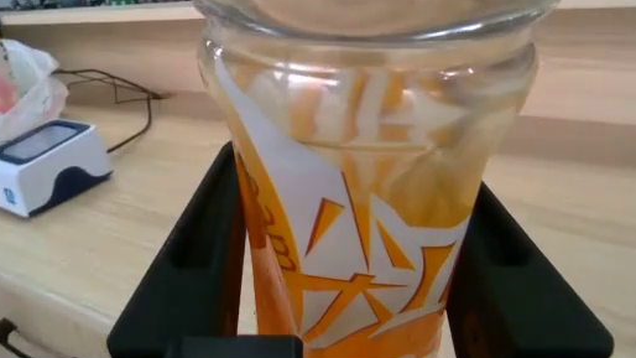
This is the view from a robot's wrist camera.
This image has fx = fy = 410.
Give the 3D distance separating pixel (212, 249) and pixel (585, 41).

55.7 centimetres

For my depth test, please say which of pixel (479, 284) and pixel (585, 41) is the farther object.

pixel (585, 41)

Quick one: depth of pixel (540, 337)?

6.6 centimetres

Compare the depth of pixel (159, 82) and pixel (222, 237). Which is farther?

pixel (159, 82)

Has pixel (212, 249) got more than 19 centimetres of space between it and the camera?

no

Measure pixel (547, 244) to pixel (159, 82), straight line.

78.4 centimetres

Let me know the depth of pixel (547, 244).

34.1 centimetres

